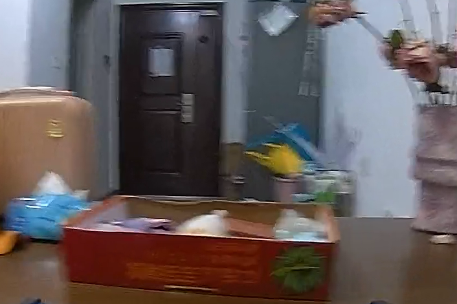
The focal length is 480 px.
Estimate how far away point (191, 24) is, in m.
4.983
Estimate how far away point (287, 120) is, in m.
3.375
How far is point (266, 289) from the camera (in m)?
0.536
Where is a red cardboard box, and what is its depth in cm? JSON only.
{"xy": [269, 268], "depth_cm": 53.1}
